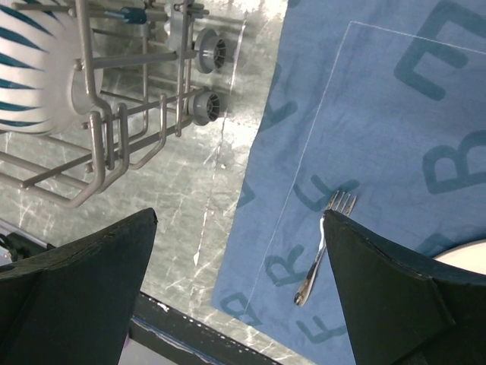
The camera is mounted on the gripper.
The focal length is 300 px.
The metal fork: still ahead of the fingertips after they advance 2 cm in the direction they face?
Yes.
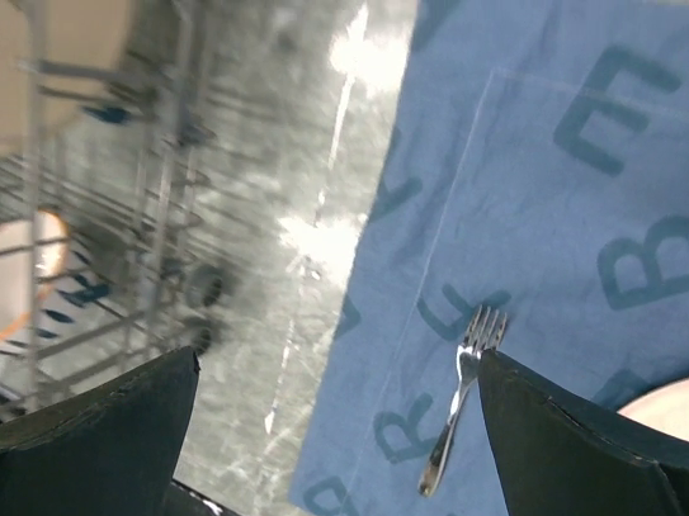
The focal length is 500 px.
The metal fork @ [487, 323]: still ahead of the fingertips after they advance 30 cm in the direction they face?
No.
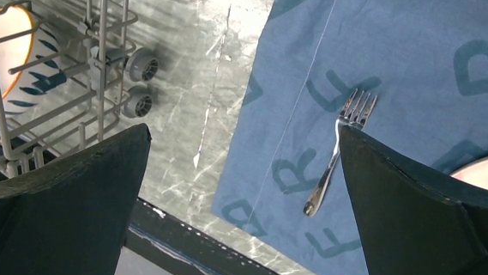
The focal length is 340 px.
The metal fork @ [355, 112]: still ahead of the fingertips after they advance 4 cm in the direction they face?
Yes.
